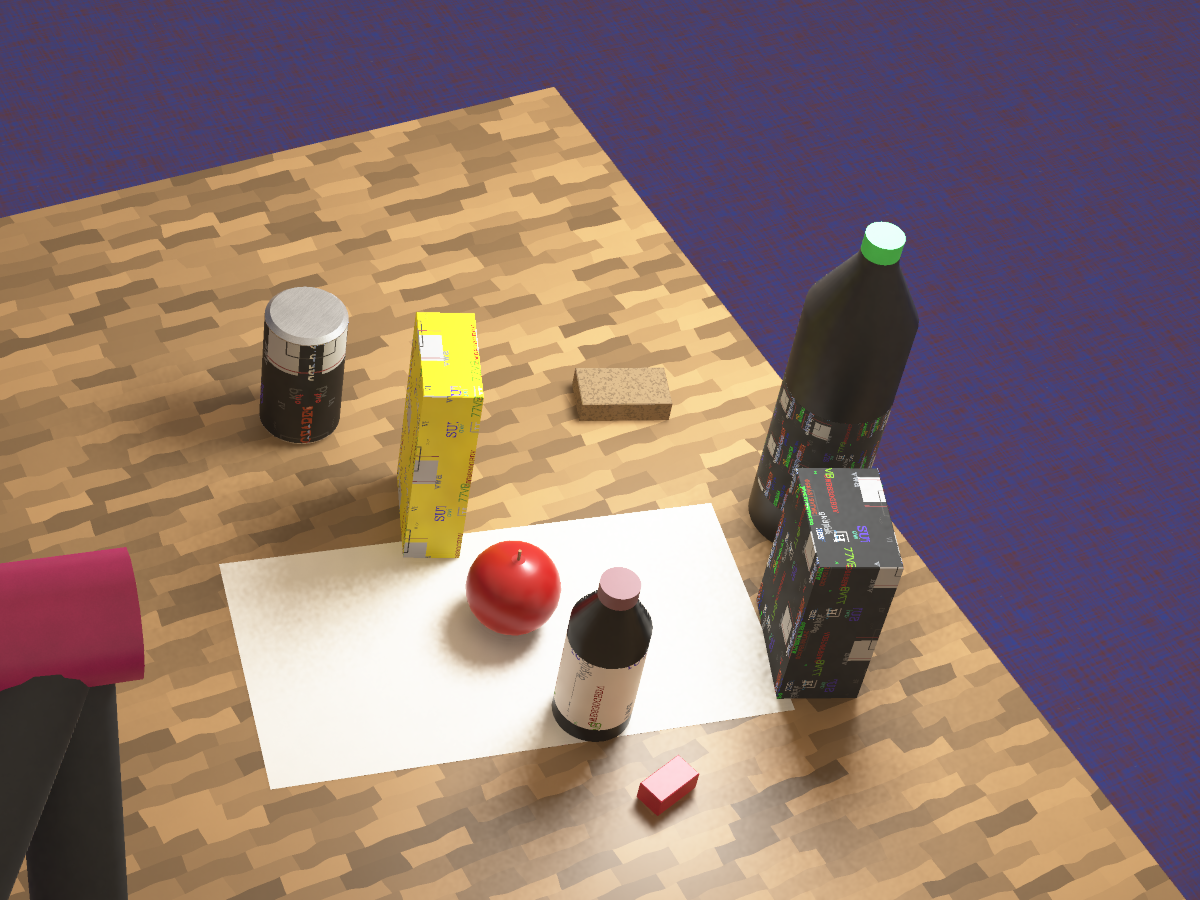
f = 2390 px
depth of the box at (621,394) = 6.6 feet.
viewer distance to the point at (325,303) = 6.2 feet.
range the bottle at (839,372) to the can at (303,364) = 1.4 feet.
